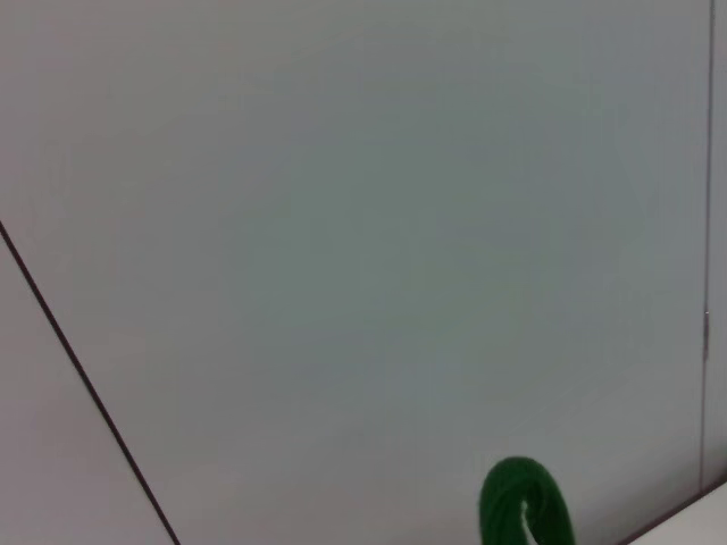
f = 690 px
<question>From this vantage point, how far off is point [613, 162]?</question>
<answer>~41.9 centimeters</answer>
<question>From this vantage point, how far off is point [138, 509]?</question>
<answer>~37.7 centimeters</answer>
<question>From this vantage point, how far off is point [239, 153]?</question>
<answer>~32.5 centimeters</answer>
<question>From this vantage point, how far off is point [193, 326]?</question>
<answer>~34.9 centimeters</answer>
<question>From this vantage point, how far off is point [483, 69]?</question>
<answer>~36.0 centimeters</answer>
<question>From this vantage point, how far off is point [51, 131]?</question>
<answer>~29.1 centimeters</answer>
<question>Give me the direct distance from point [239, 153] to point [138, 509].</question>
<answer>~20.1 centimeters</answer>
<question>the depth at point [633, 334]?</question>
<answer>~48.5 centimeters</answer>
